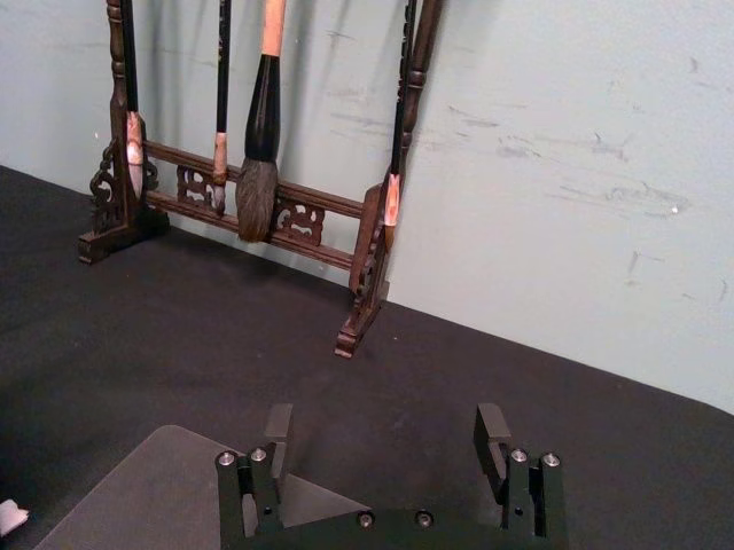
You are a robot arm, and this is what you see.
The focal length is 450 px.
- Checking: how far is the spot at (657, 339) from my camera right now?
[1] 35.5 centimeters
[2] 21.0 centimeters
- 1
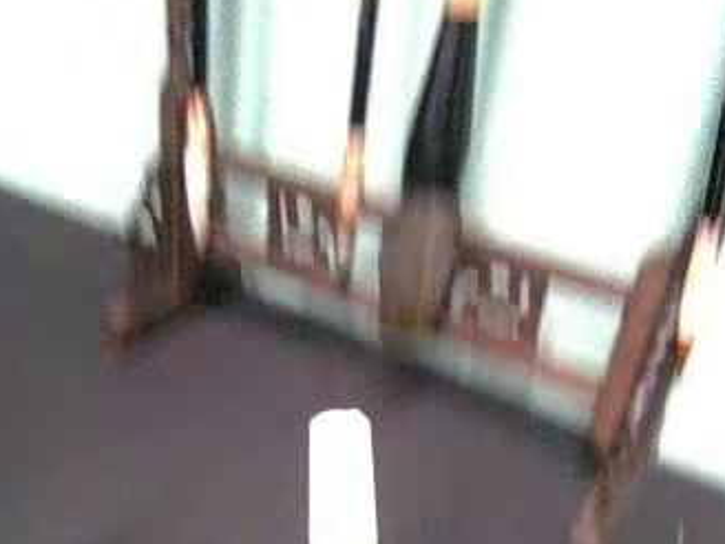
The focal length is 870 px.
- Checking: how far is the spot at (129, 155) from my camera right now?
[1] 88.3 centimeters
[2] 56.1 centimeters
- 2
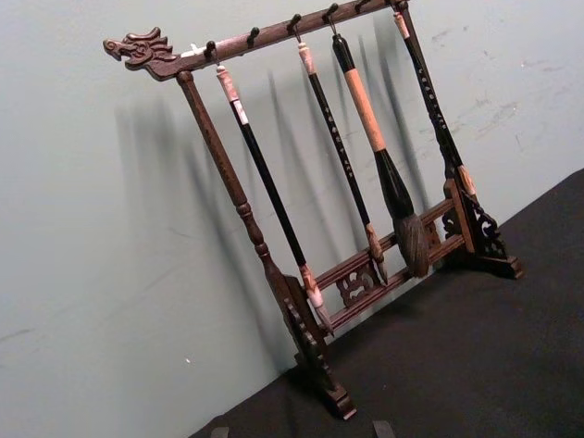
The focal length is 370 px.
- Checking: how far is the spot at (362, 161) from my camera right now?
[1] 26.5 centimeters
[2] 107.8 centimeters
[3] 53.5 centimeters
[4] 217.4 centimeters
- 3
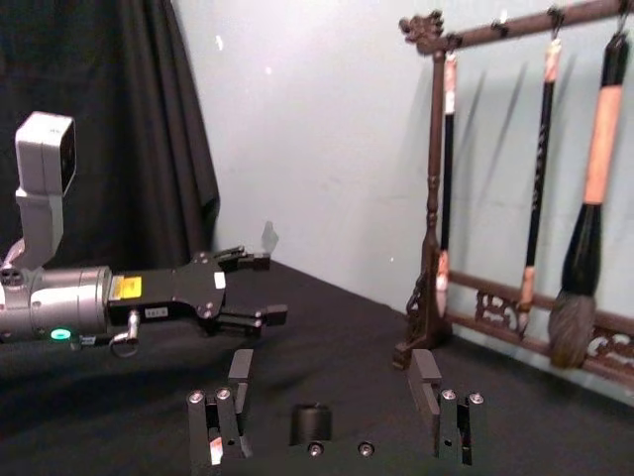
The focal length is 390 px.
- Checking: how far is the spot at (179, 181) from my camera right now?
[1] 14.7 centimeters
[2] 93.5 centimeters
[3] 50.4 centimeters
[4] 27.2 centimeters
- 2
